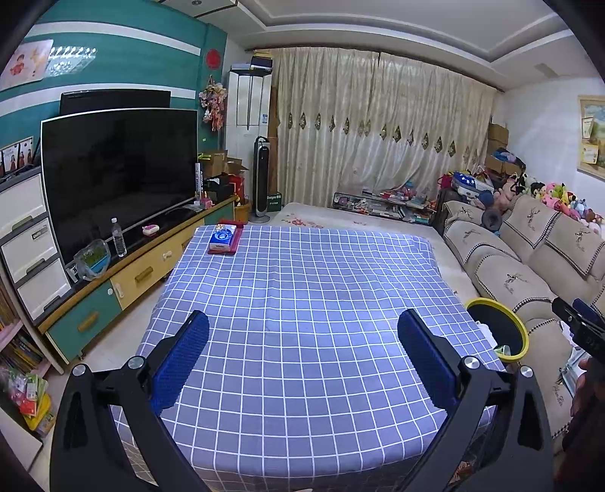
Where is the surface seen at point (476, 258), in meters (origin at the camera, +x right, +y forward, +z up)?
(1.354, 1.424, -0.070)

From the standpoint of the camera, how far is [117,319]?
1102 mm

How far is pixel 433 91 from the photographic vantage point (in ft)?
6.88

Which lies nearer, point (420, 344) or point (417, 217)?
point (420, 344)

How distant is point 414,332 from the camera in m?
0.09

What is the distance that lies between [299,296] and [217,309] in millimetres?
153

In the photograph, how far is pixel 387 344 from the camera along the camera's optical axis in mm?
336

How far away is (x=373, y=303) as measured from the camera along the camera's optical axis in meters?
0.43

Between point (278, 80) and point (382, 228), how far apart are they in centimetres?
233.6

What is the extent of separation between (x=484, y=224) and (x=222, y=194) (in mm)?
2682

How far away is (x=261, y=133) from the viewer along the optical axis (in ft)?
8.19

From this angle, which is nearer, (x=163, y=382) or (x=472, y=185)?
(x=163, y=382)

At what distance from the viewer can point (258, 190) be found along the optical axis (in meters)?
2.61

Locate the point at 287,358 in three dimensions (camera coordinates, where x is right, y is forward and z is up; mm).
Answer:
(-18, 305, -155)

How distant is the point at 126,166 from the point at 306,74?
7.983 feet

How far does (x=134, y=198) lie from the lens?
4.466 ft

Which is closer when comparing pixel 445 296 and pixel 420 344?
pixel 420 344
